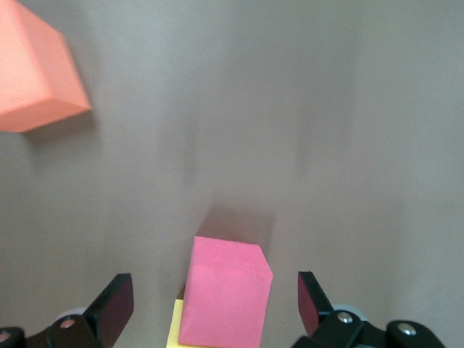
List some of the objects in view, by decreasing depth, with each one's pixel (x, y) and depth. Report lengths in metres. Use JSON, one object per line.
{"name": "yellow block", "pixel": [177, 317], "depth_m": 0.221}
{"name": "pink block", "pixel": [228, 286], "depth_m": 0.185}
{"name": "orange block", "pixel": [40, 85], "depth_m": 0.173}

